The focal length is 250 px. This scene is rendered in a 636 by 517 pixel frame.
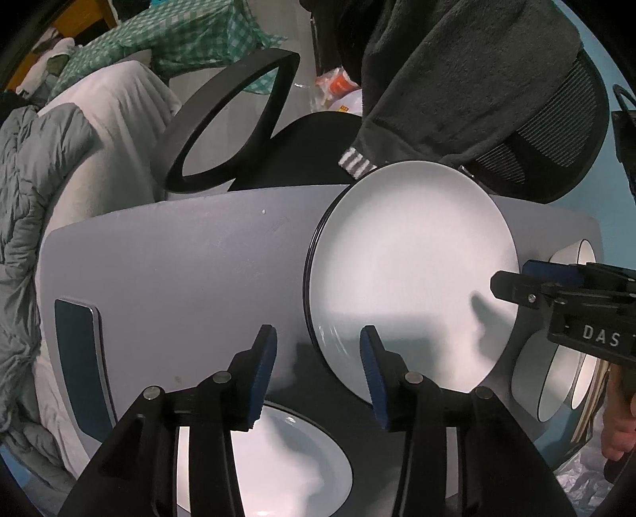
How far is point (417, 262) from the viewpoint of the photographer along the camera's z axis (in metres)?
0.159

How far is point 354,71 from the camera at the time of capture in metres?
0.294

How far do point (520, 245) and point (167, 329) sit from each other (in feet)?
1.091

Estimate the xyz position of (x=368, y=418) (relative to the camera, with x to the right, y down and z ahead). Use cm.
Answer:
(4.1, 12.1, 16.5)

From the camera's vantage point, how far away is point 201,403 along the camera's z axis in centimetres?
6.1

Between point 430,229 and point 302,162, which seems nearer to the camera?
point 430,229

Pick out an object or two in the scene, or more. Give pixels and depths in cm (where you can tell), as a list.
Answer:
- black office chair [247,119]: 82.8 cm
- dark garment [456,71]
- grey table [190,271]: 15.4 cm
- blue phone [80,358]

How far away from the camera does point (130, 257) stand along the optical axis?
147mm

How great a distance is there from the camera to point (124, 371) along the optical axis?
0.140 m

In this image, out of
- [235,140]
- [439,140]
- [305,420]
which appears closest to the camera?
[305,420]

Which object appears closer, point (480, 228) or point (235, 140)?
point (480, 228)

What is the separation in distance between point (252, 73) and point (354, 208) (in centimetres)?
25.4

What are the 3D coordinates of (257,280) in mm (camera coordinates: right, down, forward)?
(-40, 9, 160)

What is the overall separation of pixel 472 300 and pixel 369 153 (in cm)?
31.5

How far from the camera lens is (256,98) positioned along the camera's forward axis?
0.836 m

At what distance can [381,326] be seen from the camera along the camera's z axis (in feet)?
0.500

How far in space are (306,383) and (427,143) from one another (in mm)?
400

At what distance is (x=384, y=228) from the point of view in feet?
0.491
